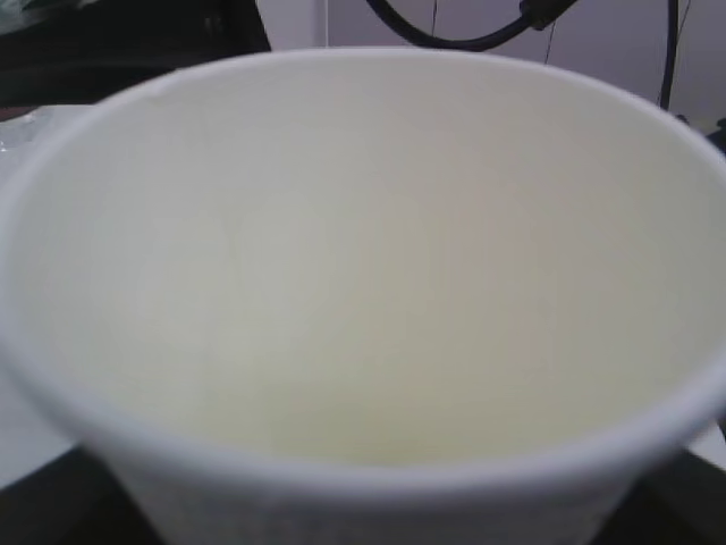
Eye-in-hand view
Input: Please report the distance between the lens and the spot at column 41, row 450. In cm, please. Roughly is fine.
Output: 23 centimetres
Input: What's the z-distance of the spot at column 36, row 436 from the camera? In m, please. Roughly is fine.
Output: 0.23 metres
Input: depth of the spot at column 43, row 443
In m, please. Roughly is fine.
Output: 0.23 metres
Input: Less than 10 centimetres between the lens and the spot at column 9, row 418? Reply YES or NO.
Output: NO
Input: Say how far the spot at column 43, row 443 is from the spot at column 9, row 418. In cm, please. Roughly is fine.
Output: 2 centimetres
